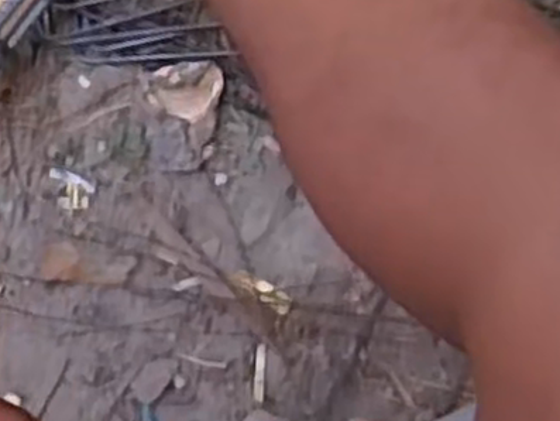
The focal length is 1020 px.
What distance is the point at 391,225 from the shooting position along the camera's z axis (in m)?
0.365

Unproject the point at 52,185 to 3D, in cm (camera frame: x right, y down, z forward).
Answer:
(-18.4, -2.0, 80.4)

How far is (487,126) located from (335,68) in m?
0.073

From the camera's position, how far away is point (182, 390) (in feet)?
2.706

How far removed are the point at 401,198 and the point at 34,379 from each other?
1.707ft

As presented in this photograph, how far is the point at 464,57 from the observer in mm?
361

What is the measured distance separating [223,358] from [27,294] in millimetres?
167

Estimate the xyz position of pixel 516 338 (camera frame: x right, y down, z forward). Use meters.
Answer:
(0.067, 0.036, 0.307)

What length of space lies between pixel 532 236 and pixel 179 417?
0.557m

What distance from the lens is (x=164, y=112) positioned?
812mm

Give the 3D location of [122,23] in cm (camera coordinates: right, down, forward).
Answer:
(-12.9, -15.2, 81.0)

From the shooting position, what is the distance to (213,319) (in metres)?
0.830

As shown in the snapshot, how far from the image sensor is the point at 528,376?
301mm

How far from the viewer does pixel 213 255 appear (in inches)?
32.44

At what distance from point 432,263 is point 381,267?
0.030 m

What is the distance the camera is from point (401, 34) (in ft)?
1.236

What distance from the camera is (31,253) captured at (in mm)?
800
